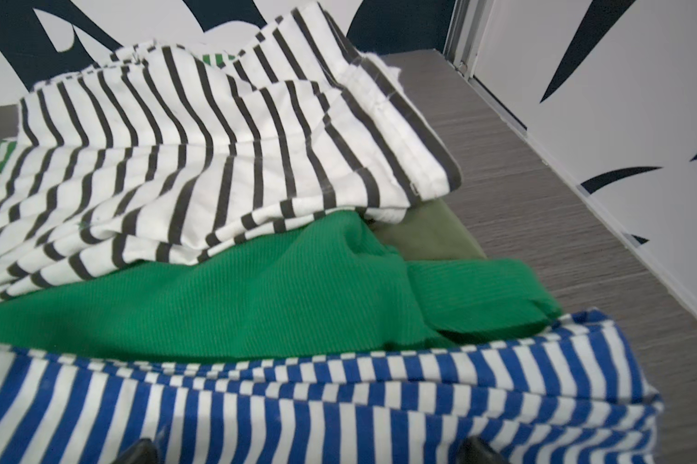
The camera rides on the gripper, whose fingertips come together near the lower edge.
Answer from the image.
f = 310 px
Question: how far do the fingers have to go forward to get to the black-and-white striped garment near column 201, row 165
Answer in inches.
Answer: 5.5 inches.

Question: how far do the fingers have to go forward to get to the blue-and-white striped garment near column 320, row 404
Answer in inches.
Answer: 0.5 inches.

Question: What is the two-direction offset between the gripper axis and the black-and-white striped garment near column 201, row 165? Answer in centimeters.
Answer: Left: 7.8 centimeters, up: 5.9 centimeters.

